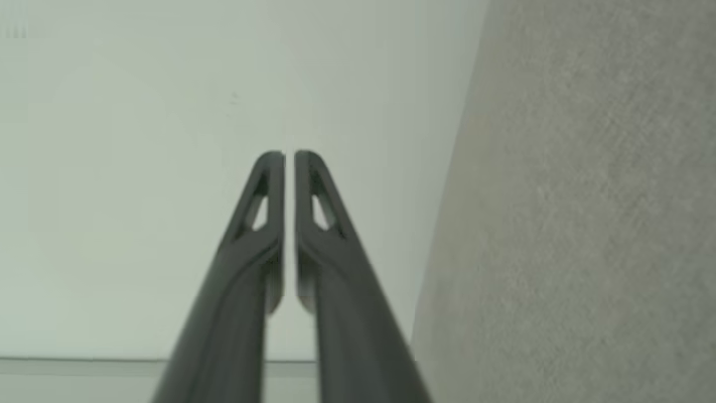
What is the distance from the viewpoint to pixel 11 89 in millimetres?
461

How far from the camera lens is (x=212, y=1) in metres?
0.45

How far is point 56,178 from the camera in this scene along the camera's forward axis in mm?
544

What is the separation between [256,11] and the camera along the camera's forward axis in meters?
0.47

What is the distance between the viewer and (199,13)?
44.8cm

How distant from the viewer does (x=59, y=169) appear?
536 mm

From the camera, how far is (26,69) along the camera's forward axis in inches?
17.66

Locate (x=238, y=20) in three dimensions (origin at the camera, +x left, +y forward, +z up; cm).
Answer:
(11.9, 46.8, 18.2)

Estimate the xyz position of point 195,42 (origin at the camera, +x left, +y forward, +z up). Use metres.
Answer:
(0.162, 0.465, 0.159)

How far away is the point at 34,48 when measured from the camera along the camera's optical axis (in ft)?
1.43

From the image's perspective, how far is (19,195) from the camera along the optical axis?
54.0 centimetres
